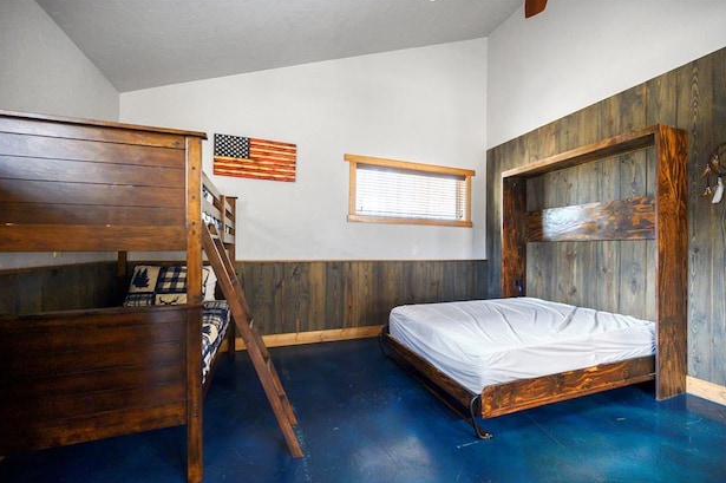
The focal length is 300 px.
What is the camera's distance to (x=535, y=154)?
145 inches

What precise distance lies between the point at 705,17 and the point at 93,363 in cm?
442

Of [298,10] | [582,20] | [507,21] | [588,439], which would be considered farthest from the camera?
[507,21]

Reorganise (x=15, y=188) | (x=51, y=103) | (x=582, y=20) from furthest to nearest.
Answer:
(x=582, y=20), (x=51, y=103), (x=15, y=188)

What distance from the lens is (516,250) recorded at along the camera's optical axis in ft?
12.2

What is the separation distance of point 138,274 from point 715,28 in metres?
5.04

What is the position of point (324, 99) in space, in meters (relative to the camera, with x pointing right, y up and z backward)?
(-0.46, 1.70, -3.62)

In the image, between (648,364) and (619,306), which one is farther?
(619,306)

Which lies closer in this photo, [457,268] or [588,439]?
[588,439]

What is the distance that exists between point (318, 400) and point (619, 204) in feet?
10.4

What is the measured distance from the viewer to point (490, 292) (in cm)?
430

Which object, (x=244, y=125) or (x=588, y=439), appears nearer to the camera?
(x=588, y=439)

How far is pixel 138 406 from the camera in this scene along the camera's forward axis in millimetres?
1358

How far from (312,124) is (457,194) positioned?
7.26 ft

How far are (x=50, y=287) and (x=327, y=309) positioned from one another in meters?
2.33

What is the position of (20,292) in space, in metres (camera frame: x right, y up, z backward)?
(-1.87, -0.28, -1.67)

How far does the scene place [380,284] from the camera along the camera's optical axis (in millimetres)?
3806

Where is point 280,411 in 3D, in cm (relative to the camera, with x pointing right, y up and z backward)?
(-44, -91, -161)

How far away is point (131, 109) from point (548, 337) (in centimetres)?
423

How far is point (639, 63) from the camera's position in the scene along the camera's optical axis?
8.73ft

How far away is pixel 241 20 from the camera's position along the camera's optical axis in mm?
2472

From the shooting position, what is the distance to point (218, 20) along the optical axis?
2388mm

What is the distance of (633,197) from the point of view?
2655 millimetres
